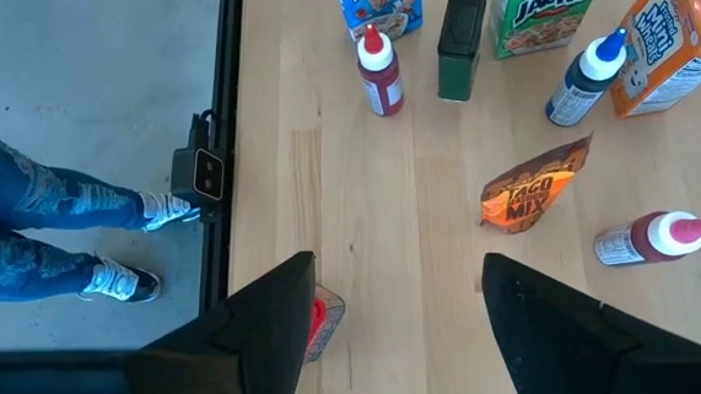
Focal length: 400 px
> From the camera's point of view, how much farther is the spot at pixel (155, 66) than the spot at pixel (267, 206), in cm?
113.5
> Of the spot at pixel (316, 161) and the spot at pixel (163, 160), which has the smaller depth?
spot at pixel (316, 161)
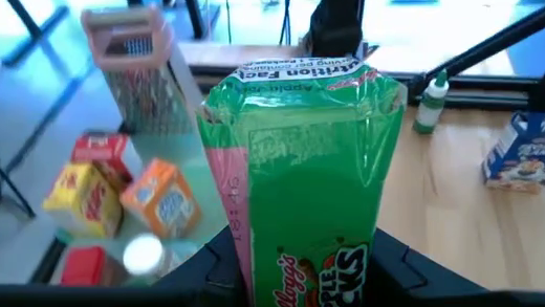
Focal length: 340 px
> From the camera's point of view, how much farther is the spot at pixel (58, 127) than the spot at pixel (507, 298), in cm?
192.5
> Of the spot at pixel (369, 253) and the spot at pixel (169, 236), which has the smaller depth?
spot at pixel (369, 253)
